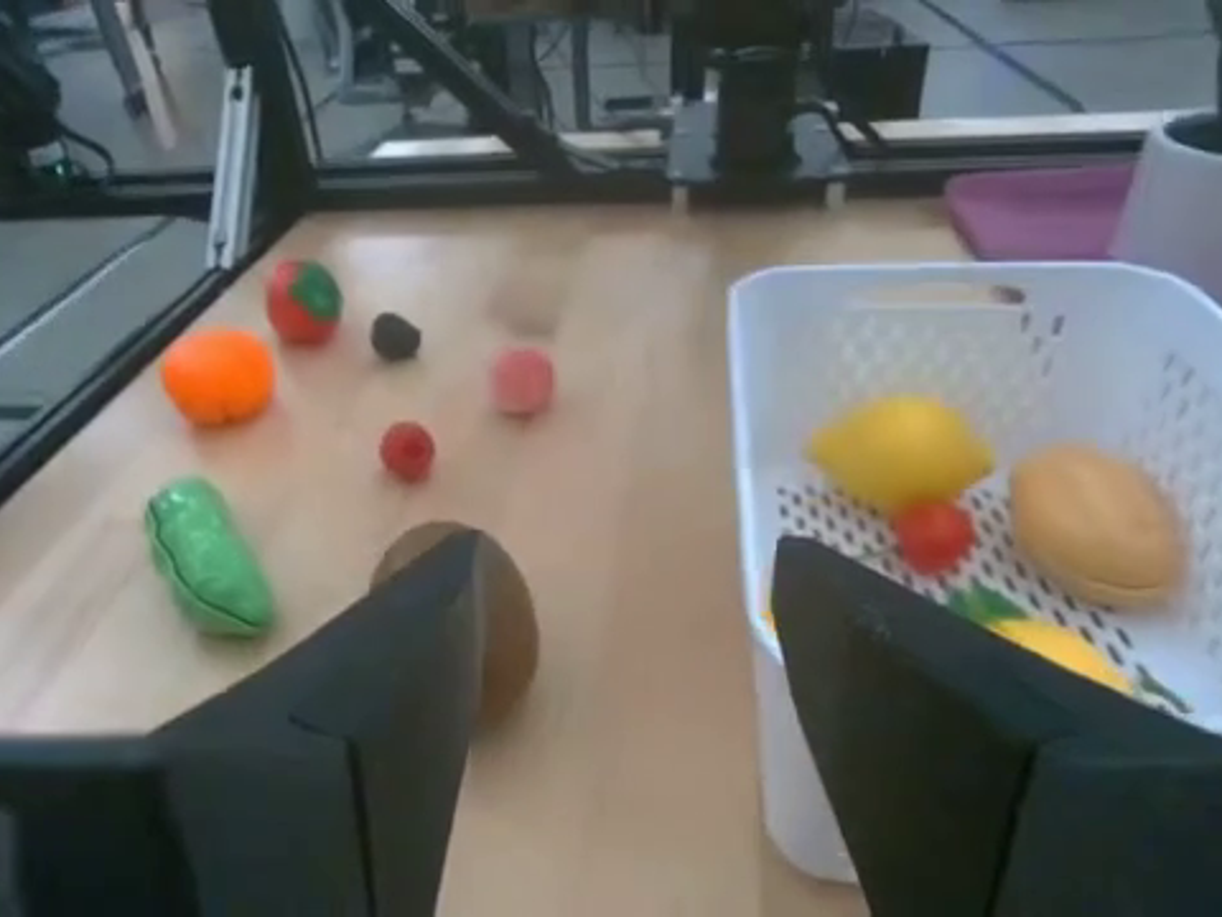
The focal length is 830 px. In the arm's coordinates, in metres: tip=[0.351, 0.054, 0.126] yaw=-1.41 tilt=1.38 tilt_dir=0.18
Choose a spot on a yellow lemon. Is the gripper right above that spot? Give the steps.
Yellow lemon: at (897, 447)
Spot straight below the gripper: below the picture
Offset right in the picture ≈ 0.106 m
Offset up in the picture ≈ 0.166 m
Picture right, in the arm's axes = (cos(yaw), sin(yaw)) = (cos(-1.41), sin(-1.41)) = (0.160, -0.987)
Picture up, in the arm's axes = (-sin(yaw), cos(yaw)) = (0.987, 0.160)
Move = offset right * picture right + offset up * picture up = 0.106 * (0.160, -0.987) + 0.166 * (0.987, 0.160) = (0.181, -0.078) m
Target = tip + move = (0.351, 0.054) + (0.181, -0.078) = (0.532, -0.024) m
Distance to move = sqrt(0.181^2 + (-0.078)^2) = 0.197 m
Lined up (within 0.02 m)? 0.197 >= 0.02, so no
